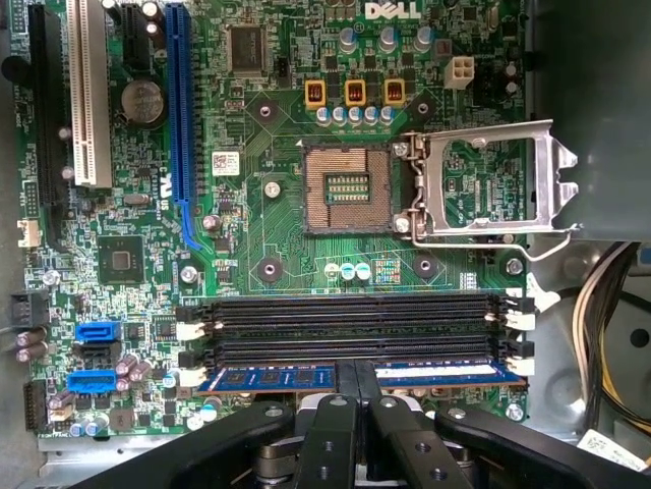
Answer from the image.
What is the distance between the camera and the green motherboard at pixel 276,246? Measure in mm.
194
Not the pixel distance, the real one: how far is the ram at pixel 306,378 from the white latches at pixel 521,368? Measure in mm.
96
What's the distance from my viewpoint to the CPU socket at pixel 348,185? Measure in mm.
192
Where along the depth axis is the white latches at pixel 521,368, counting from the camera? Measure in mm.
180
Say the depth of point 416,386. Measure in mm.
170
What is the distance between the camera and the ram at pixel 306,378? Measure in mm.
177
